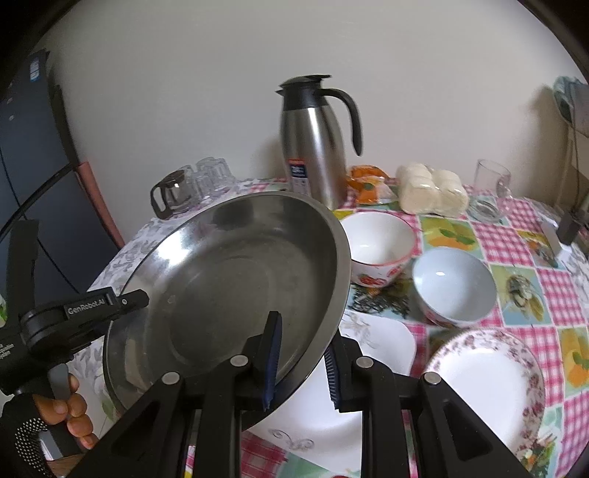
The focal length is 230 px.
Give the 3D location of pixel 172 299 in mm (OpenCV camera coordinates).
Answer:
(-128, 41, 202)

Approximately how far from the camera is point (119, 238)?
1.242 meters

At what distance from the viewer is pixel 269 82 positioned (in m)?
0.464

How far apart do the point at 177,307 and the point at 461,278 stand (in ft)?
1.105

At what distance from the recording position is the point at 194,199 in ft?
1.883

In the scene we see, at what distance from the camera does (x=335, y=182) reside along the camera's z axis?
42.2 cm

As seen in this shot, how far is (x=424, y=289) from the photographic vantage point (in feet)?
0.816

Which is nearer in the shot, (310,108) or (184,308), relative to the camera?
(184,308)

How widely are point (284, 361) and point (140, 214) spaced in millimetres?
1265

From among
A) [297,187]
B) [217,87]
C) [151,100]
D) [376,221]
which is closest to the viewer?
[376,221]

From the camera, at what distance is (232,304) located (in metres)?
0.171

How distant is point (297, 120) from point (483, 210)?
41.2cm

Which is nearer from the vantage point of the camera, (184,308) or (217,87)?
(184,308)

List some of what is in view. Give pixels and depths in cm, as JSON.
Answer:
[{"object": "steel pan", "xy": [236, 279], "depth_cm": 18.7}, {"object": "square white plate", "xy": [376, 338], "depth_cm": 22.4}]

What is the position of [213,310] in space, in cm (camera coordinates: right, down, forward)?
(-7.0, 4.2, 17.4)

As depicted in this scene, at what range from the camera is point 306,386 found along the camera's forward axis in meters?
0.210

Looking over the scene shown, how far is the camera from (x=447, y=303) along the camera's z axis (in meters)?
0.237

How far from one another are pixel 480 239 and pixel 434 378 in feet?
1.274
